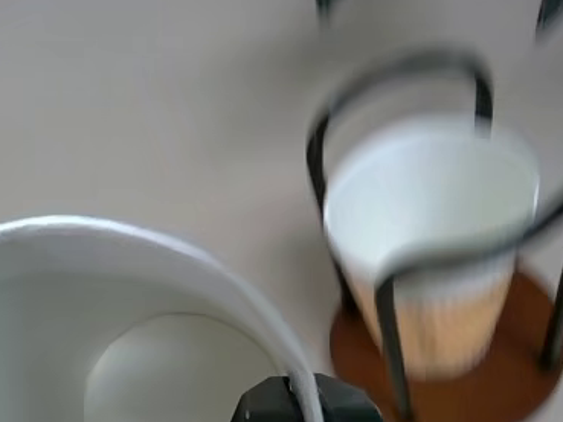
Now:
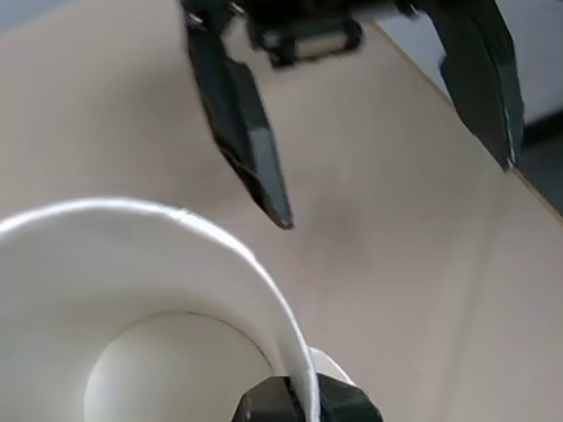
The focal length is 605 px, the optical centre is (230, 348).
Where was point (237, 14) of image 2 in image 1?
out of view
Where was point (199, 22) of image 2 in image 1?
out of view
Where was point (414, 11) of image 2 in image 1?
out of view
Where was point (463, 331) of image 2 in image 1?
out of view
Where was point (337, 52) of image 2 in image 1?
out of view
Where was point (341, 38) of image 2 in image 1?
out of view
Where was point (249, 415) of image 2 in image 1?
on the gripper
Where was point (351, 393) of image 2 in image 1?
on the gripper
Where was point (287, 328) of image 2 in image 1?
moved
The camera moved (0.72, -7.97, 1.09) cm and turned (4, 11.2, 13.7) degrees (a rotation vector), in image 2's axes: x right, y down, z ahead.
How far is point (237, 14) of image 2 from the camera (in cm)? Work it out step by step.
Match in image 1: out of view, so can't triangulate
Depth by eye ≈ 19.5 cm
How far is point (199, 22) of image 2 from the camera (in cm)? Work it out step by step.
Match in image 1: out of view, so can't triangulate
Depth by eye ≈ 19.3 cm
